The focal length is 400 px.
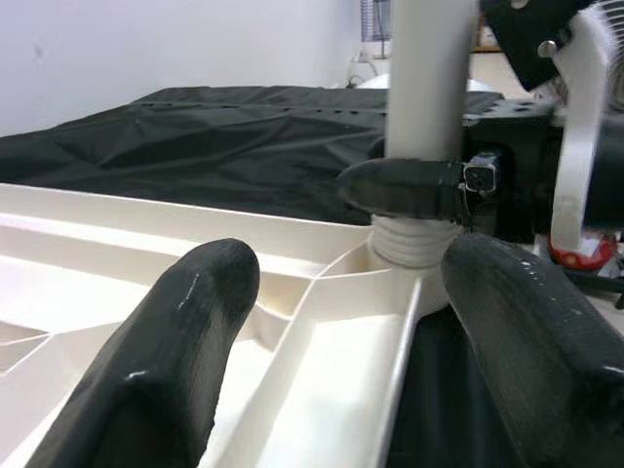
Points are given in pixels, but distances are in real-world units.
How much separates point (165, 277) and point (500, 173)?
0.431 ft

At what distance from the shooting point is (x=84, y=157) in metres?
0.42

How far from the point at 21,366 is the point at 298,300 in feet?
0.40

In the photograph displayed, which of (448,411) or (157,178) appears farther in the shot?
(157,178)

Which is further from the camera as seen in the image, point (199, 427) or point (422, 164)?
point (422, 164)

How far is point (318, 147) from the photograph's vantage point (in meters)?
0.43

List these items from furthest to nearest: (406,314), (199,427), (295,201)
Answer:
(295,201), (406,314), (199,427)

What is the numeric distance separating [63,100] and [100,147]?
0.18 metres

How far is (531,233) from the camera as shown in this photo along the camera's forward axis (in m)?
0.16

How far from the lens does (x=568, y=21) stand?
0.13 meters

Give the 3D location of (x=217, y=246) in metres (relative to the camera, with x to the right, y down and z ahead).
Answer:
(-0.024, 0.003, 0.096)

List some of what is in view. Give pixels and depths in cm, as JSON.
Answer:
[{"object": "leg", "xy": [426, 67], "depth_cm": 17.4}]

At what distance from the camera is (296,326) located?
0.615ft

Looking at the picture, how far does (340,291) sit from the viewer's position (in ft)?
0.66

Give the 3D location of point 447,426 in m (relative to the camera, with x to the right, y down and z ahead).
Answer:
(0.057, 0.085, 0.172)

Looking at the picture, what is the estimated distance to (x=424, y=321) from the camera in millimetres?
220

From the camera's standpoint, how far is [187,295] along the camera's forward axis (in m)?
0.07

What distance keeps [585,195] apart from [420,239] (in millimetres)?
74
